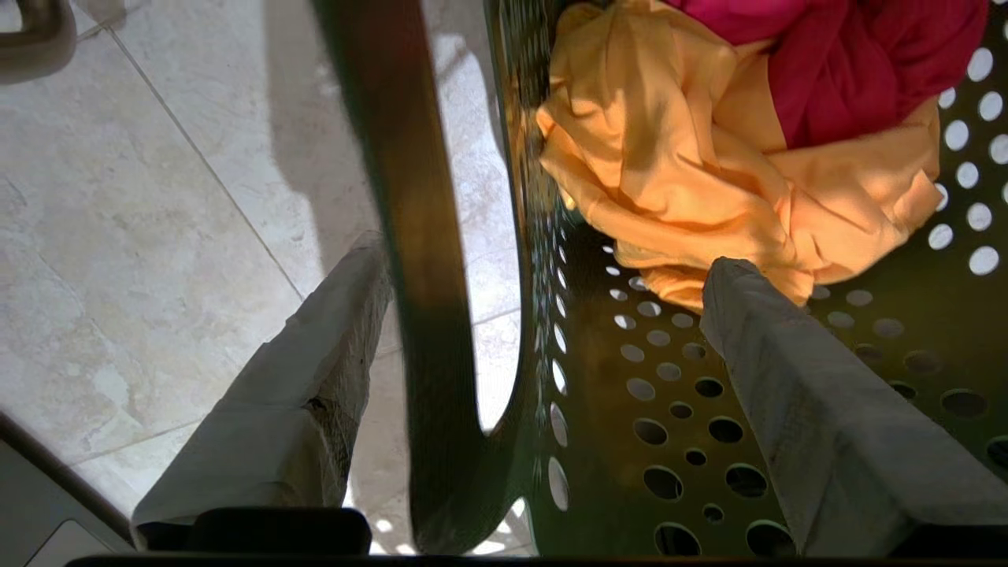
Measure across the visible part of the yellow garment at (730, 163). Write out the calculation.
Actual size ≈ 14.1 cm
Opposite edges: (681, 304), (766, 63)
Size in the image = √((766 - 681)² + (304 - 63)²) = 256 px
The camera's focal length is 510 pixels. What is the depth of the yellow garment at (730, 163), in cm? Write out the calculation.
Depth = focal length × actual size / size in the image = 510 × 14.1 / 256 = 28.1 cm
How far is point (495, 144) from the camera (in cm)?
47.1
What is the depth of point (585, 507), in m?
0.173
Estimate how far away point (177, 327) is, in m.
0.554
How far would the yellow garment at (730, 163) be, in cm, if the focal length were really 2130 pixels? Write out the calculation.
Depth = focal length × actual size / size in the image = 2130 × 14.1 / 256 = 117.3 cm
